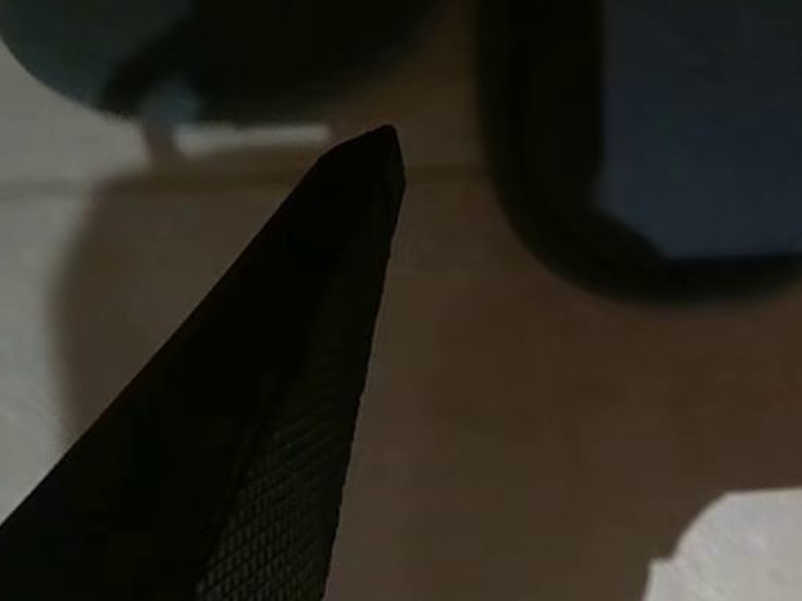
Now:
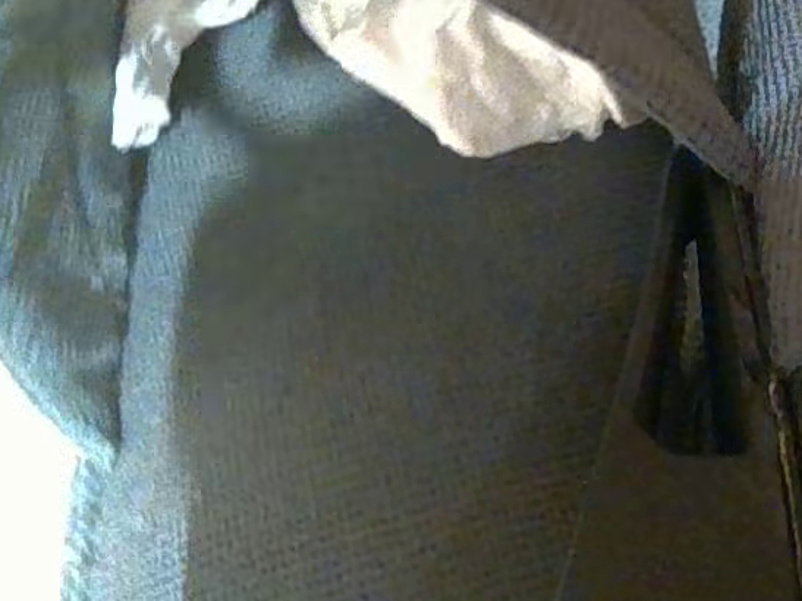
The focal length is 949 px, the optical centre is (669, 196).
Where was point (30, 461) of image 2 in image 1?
out of view
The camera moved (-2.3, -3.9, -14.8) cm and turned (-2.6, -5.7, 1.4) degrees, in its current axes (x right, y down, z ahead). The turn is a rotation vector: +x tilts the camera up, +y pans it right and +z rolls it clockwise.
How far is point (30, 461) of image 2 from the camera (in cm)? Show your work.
In image 1: out of view, so can't triangulate
Depth by eye ≈ 30.6 cm
